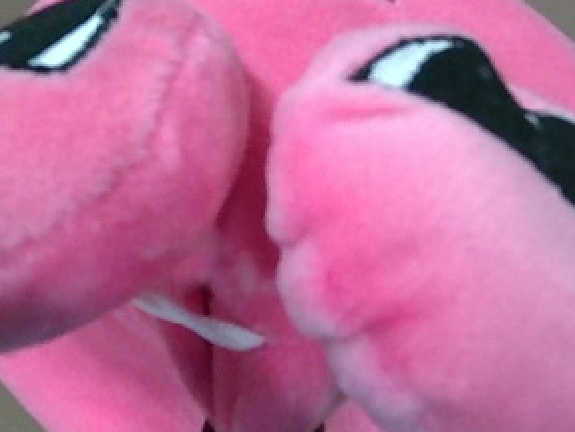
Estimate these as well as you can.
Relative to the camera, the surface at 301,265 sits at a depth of 9.1 centimeters.
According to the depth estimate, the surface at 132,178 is 9.0 centimeters from the camera.
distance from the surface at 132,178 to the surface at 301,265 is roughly 2.2 centimeters
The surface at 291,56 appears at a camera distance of 11.7 centimeters.
